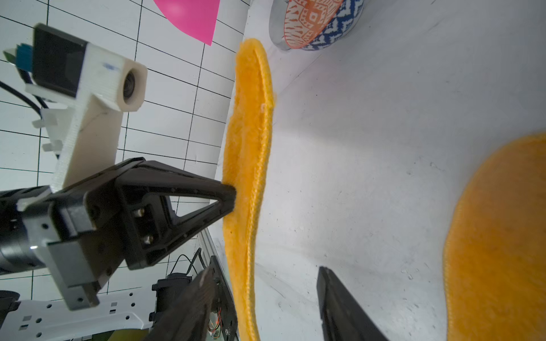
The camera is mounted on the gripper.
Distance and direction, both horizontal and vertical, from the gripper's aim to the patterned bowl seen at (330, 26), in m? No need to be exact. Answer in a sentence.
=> Go 0.07 m right and 0.12 m up.
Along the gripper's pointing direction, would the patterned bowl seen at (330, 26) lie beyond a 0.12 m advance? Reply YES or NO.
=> YES
